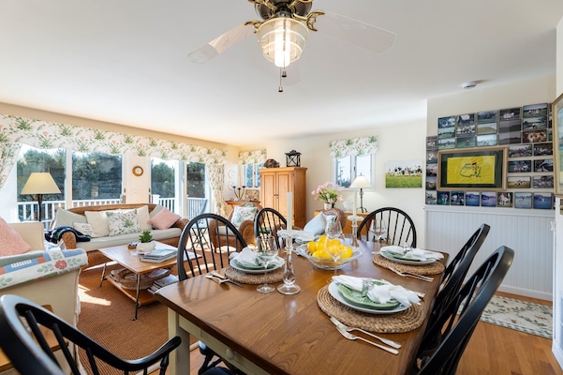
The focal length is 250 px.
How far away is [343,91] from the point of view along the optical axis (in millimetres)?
2997

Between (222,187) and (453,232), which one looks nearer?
(453,232)

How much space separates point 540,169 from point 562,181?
1.21 metres

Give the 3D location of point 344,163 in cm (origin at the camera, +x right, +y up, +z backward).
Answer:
(128, 49, -516)

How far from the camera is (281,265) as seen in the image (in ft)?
4.16

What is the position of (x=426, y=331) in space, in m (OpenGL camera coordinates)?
(0.55, -0.55, -0.96)

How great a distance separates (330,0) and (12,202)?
4872mm

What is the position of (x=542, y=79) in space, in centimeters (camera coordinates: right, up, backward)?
(270, 112, -267)

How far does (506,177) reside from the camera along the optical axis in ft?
9.25

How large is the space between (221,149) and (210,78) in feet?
12.3

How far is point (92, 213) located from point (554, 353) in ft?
17.4

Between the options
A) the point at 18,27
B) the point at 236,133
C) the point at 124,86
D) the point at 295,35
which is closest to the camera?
the point at 295,35

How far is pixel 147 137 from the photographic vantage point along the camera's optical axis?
191 inches

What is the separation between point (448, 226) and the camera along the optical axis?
3.16 meters

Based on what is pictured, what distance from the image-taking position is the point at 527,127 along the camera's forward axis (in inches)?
108

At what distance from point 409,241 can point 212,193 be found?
4.37m

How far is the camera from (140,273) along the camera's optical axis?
7.33 ft

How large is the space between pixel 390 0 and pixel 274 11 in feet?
2.87

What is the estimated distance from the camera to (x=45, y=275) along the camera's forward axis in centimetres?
131

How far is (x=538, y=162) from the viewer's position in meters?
2.68

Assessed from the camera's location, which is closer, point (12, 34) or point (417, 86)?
point (12, 34)

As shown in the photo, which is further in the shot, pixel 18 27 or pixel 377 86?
pixel 377 86

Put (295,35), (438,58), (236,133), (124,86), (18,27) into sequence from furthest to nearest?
(236,133), (124,86), (438,58), (18,27), (295,35)
